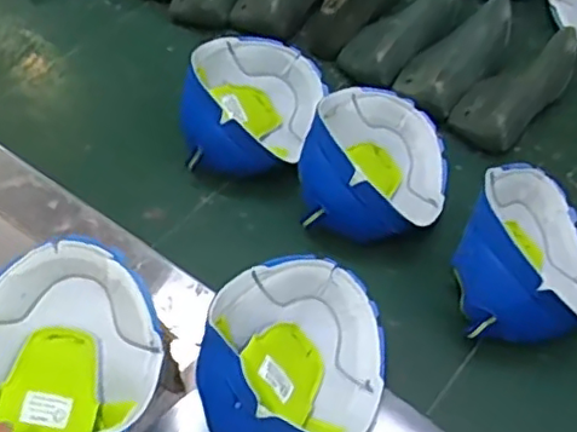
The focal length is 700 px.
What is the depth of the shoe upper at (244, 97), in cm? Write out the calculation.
Edges: (181, 93), (326, 93)
Actual span: about 15.6 cm
Apparent span = 326 - 181 = 145 px
Distance = focal length * actual span / apparent span = 700 * 15.6 / 145 = 75.3 cm
